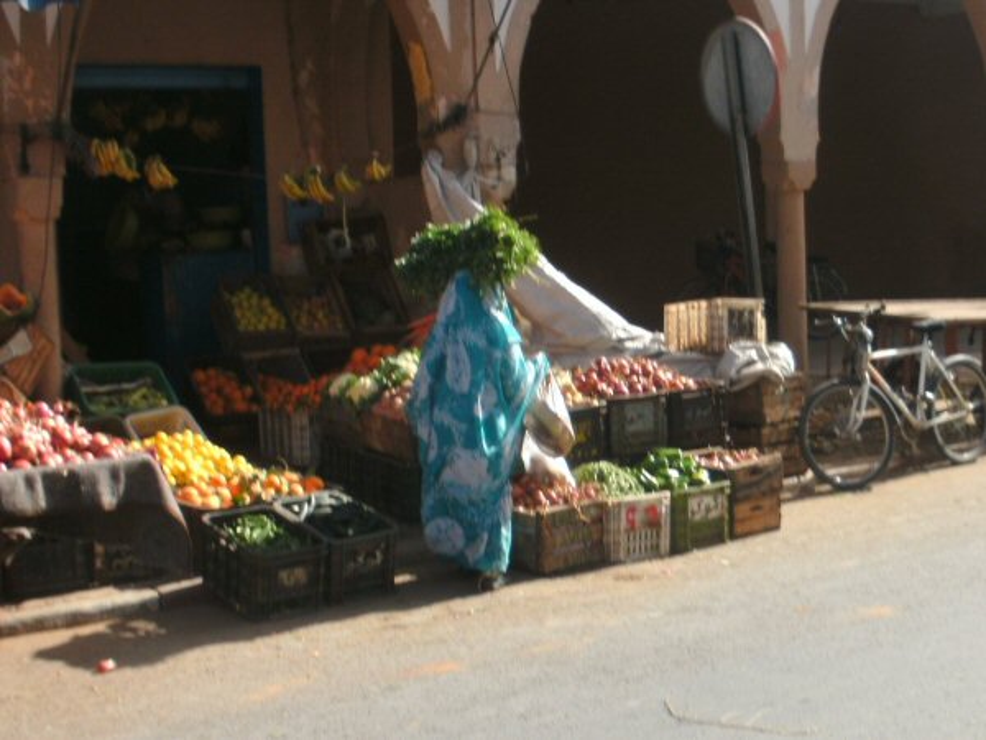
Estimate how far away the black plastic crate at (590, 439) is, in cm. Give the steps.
Edge pixels: (587, 406), (587, 462)
Actual size: about 34.3 cm
Apparent size = 462 - 406 = 56 px
Focal length: about 1470 px
Depth = focal length * actual size / apparent size = 1470 * 34.3 / 56 = 900.4 cm
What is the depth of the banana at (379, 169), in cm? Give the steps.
Edge pixels: (375, 151), (375, 183)
Actual size: about 24.0 cm
Apparent size = 183 - 151 = 32 px
Depth = focal length * actual size / apparent size = 1470 * 24.0 / 32 = 1102.5 cm
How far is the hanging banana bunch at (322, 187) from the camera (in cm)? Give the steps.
Edge pixels: (311, 165), (327, 204)
Actual size: about 31.5 cm
Apparent size = sqrt((327 - 311)^2 + (204 - 165)^2) = 42 px
Depth = focal length * actual size / apparent size = 1470 * 31.5 / 42 = 1102.5 cm
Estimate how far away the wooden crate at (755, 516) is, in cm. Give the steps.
Edge pixels: (729, 516), (781, 516)
Actual size: about 30.9 cm
Apparent size = 781 - 729 = 52 px
Depth = focal length * actual size / apparent size = 1470 * 30.9 / 52 = 873.5 cm
